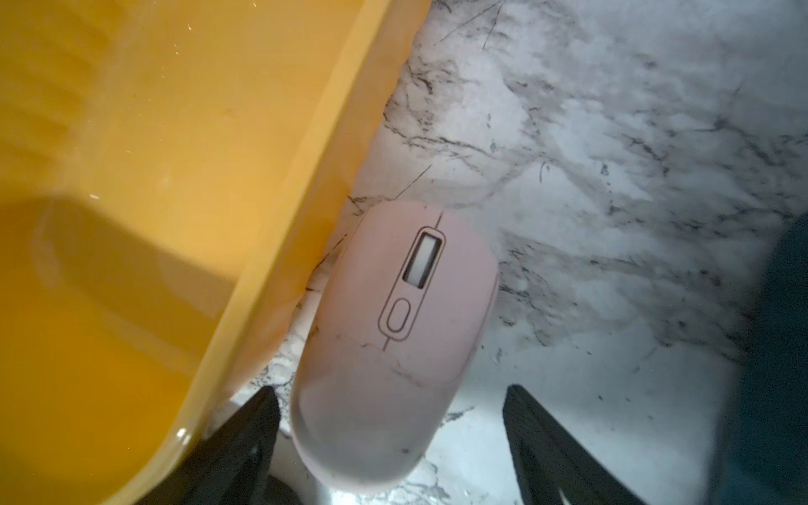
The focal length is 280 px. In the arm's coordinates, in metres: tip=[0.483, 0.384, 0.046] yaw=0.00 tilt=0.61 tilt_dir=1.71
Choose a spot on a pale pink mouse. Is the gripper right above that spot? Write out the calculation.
Pale pink mouse: at (393, 341)
Spot straight below the gripper: (396, 408)
Gap right in the picture ~ 0.000 m
Gap up in the picture ~ 0.022 m
Picture right, in the arm's axes = (cos(yaw), sin(yaw)) = (cos(0.00), sin(0.00)) = (1.000, 0.000)
Picture up, in the arm's axes = (-sin(yaw), cos(yaw)) = (0.000, 1.000)
Move = gap right * picture right + gap up * picture up = 0.000 * (1.000, 0.000) + 0.022 * (0.000, 1.000) = (0.000, 0.022) m
Target = tip + move = (0.483, 0.384) + (0.000, 0.022) = (0.483, 0.406) m
Length of the move = sqrt(0.000**2 + 0.022**2) = 0.022 m
Lined up (within 0.02 m)? 0.022 >= 0.02, so no
